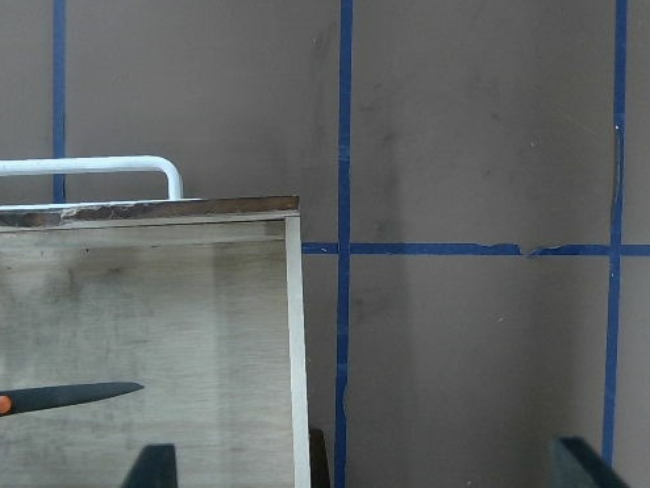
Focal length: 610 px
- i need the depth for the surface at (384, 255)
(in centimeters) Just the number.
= 52.9
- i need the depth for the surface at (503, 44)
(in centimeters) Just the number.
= 51.8
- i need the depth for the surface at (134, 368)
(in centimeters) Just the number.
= 40.8
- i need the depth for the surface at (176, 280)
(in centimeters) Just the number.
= 41.2
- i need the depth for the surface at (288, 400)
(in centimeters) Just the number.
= 41.0
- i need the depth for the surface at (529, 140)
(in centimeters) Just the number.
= 52.7
